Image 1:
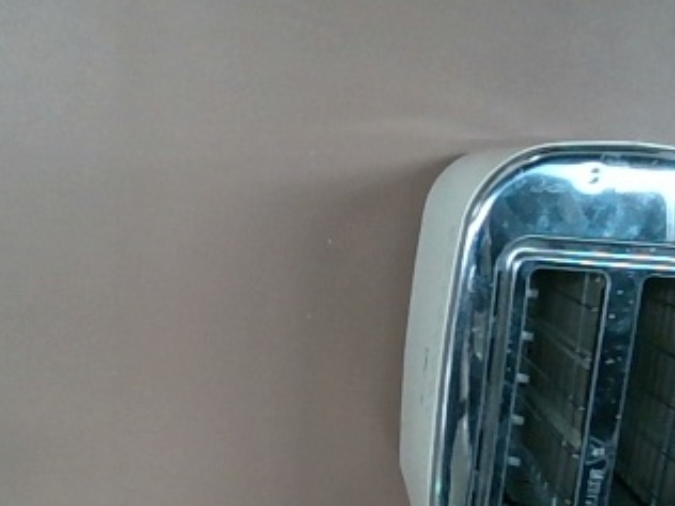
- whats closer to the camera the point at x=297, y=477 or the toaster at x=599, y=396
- The toaster at x=599, y=396
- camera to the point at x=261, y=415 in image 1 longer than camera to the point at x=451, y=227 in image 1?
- Yep
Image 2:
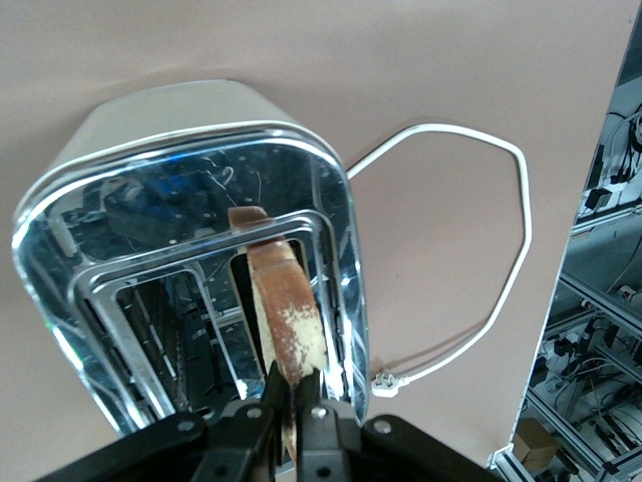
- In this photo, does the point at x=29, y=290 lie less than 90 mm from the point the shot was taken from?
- Nope
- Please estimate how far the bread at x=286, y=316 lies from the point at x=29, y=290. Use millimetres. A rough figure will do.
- Roughly 110 mm
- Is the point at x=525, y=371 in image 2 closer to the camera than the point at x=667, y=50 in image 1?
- Nope
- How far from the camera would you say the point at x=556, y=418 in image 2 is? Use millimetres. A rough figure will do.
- Roughly 1624 mm
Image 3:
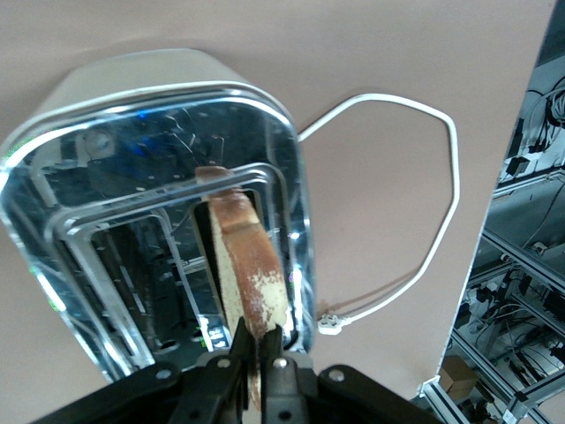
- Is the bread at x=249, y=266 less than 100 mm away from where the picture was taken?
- Nope
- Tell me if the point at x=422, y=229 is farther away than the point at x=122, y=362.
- Yep
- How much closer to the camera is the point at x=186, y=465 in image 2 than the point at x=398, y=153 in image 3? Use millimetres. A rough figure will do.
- 344 mm
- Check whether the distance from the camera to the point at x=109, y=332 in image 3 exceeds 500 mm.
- Nope
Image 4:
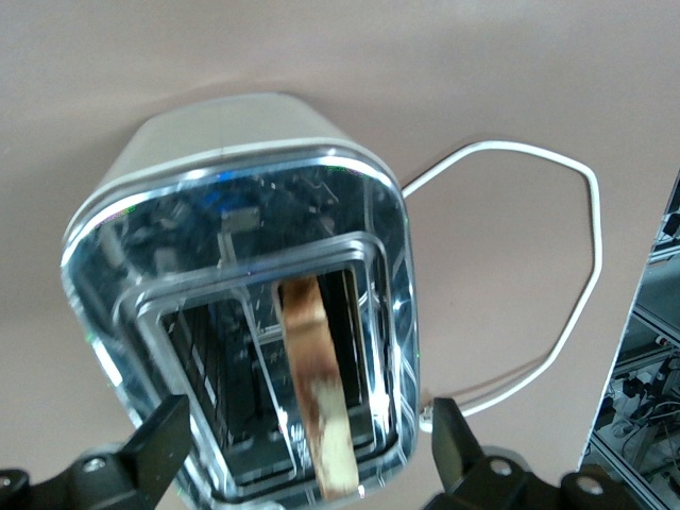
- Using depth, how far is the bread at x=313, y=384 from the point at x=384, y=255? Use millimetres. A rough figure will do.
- Roughly 69 mm
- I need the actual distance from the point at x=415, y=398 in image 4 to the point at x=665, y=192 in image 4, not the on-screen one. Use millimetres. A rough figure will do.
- Roughly 441 mm
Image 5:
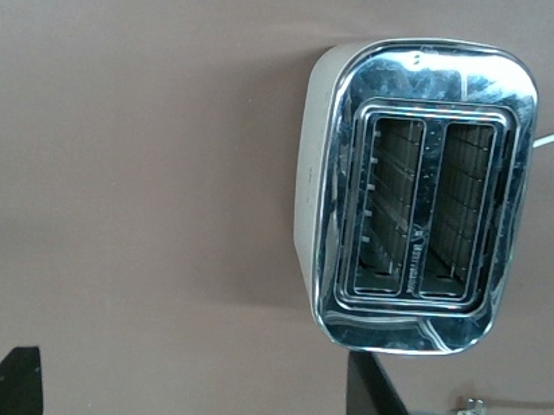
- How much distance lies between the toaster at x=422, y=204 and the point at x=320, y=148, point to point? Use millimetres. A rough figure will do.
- Roughly 88 mm
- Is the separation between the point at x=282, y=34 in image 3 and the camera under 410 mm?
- Yep
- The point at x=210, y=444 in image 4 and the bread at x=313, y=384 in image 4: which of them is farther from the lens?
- The point at x=210, y=444 in image 4
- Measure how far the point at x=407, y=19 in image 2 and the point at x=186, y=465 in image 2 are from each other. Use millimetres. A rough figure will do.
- Roughly 363 mm
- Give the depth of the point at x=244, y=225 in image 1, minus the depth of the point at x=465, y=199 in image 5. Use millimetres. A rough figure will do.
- 126 mm
